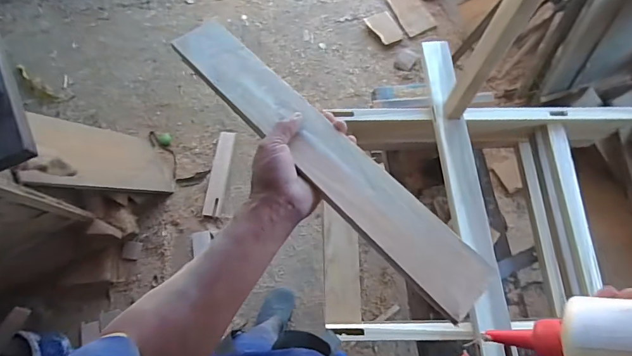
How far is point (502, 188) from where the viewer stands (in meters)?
1.566

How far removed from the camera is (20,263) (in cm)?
130.6

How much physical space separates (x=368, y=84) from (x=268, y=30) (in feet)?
1.798

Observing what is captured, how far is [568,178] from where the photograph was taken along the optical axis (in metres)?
0.867

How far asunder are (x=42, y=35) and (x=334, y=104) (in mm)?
1446

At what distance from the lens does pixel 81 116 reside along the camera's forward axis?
172.6 cm

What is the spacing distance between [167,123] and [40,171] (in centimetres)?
71.3

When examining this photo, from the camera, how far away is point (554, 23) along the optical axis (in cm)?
131.2

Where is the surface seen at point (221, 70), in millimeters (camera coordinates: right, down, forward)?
(-118, -134, 487)

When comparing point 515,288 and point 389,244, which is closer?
point 389,244

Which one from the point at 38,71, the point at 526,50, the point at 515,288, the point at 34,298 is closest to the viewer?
the point at 515,288

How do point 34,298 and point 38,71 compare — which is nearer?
point 34,298

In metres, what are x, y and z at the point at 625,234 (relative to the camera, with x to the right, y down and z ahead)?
(1.221, 0.221, 1.537)

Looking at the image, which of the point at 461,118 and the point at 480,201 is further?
the point at 461,118

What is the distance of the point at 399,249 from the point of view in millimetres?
386

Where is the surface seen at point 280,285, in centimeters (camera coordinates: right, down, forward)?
(-12.9, 39.3, 142.5)

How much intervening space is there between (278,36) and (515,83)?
1073 millimetres

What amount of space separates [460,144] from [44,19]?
2092 millimetres

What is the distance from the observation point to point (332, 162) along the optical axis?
1.411 feet

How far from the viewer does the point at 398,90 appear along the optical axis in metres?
1.144

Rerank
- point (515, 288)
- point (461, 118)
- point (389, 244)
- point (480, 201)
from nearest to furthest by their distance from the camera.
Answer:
1. point (389, 244)
2. point (480, 201)
3. point (461, 118)
4. point (515, 288)

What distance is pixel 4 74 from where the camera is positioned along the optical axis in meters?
0.694

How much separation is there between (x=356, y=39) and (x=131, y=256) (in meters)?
1.353
